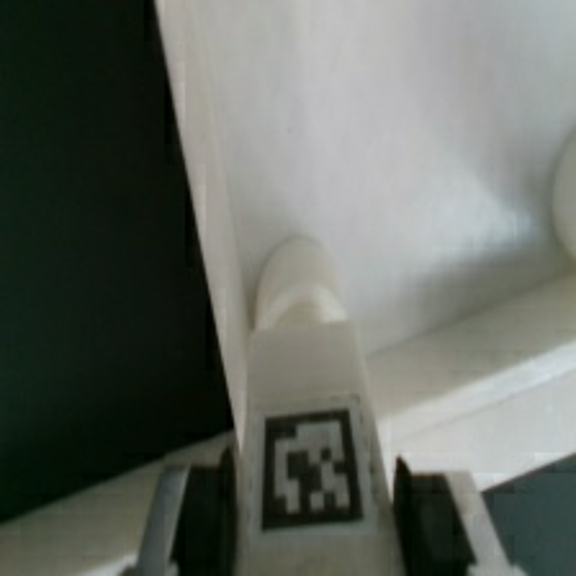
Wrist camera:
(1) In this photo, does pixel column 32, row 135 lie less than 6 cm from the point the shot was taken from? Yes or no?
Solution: No.
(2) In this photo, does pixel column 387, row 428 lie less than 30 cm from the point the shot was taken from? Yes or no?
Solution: Yes.
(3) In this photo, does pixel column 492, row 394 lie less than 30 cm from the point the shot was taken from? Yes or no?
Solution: Yes.
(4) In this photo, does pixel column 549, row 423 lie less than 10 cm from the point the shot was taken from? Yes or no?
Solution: No.
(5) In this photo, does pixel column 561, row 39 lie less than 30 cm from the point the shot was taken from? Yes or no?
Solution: Yes.
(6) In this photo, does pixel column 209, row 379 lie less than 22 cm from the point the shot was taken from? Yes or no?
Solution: Yes.
